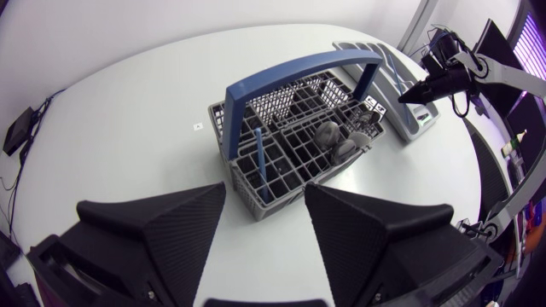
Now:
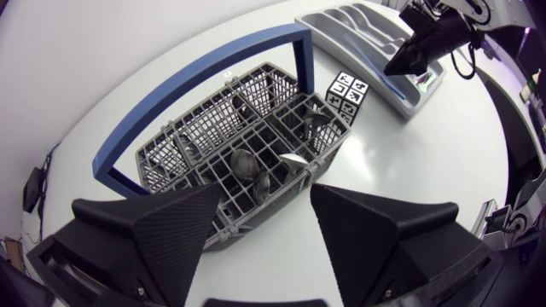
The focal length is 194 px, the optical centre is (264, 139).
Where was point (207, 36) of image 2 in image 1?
[249, 32]
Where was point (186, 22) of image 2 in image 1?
[233, 14]
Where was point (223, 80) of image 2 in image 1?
hidden
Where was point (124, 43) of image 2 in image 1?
[171, 11]
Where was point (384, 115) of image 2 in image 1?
[390, 136]
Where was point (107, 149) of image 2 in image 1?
[261, 80]
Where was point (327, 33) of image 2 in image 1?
hidden
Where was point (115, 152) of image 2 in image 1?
[271, 85]
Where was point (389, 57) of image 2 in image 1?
[400, 92]
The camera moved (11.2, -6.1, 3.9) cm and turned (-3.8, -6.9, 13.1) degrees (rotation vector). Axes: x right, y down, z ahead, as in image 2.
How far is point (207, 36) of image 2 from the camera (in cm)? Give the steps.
Match in image 1: (249, 32)
Lens distortion: too large to triangulate
Depth by eye ≈ 52.4 cm
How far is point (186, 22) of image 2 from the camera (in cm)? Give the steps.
Match in image 1: (233, 14)
Lens distortion: too large to triangulate
Depth by eye ≈ 50.0 cm
